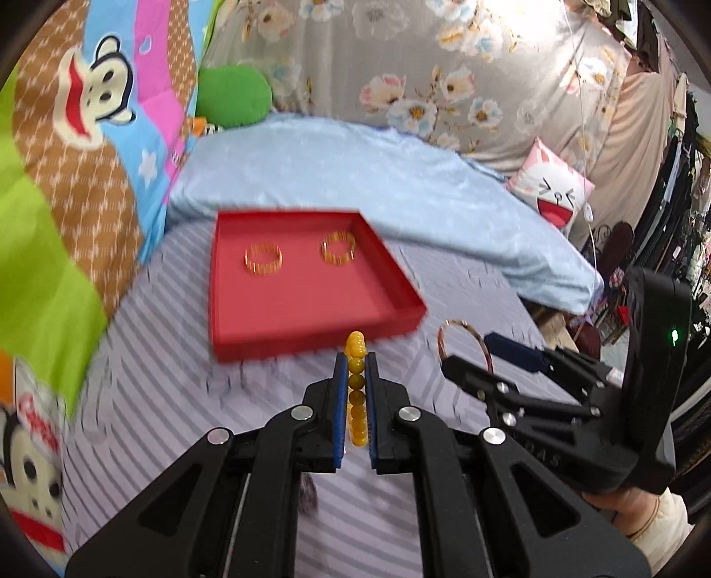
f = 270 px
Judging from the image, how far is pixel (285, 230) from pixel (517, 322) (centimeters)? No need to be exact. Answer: 43
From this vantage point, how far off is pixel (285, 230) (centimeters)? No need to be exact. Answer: 43
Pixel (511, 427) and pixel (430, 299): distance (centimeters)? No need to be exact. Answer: 32
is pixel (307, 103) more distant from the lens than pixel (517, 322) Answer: yes
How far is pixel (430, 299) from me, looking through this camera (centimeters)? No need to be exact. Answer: 41
